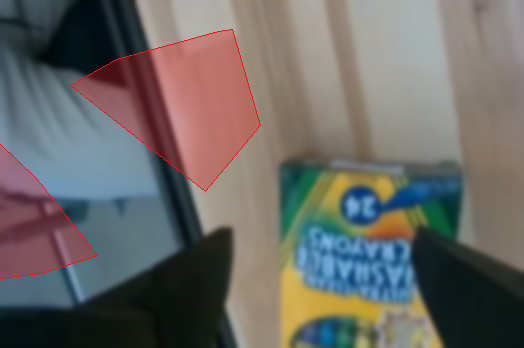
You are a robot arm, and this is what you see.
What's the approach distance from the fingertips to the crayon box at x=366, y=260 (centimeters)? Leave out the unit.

1.5

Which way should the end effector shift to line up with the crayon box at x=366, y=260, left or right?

right

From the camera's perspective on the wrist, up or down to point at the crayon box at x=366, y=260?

down

